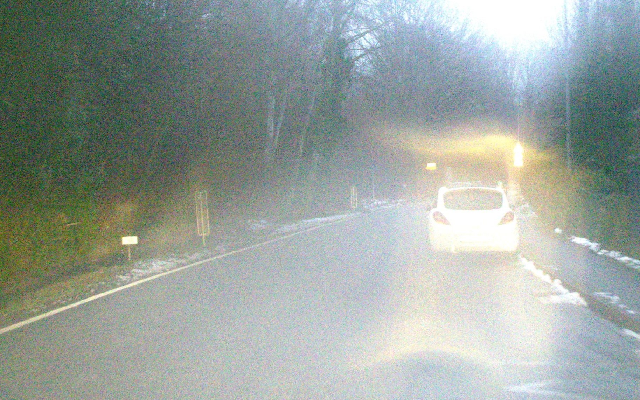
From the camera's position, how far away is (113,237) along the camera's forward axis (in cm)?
2730

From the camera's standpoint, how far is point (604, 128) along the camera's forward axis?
3746 centimetres

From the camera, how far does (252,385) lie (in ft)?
29.7

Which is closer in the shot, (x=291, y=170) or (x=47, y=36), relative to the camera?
(x=47, y=36)

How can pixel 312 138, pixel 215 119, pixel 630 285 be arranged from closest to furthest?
pixel 630 285, pixel 215 119, pixel 312 138

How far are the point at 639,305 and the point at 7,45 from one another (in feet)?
30.4

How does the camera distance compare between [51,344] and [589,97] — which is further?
[589,97]

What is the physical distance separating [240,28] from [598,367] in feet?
57.6

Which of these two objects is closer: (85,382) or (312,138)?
(85,382)

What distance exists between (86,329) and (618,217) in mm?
13172

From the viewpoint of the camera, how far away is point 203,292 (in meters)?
16.6

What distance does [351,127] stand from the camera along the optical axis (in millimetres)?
61810

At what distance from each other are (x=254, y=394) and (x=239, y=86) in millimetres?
26292

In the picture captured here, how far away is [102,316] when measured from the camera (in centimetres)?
1356

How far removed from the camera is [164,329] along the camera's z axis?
12.5 meters

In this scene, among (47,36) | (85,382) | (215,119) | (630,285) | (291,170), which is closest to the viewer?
(85,382)

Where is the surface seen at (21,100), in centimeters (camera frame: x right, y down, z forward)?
(-461, -152, 1845)

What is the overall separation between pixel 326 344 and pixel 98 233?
51.6 ft

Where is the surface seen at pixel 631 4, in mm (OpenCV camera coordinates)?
(8648, -5391, 33296)

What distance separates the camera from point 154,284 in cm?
1832

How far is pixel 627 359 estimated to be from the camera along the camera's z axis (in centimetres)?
1054

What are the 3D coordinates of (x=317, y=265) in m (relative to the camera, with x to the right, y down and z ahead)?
(-0.05, 1.14, 21.06)

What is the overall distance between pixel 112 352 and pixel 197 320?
2534 mm
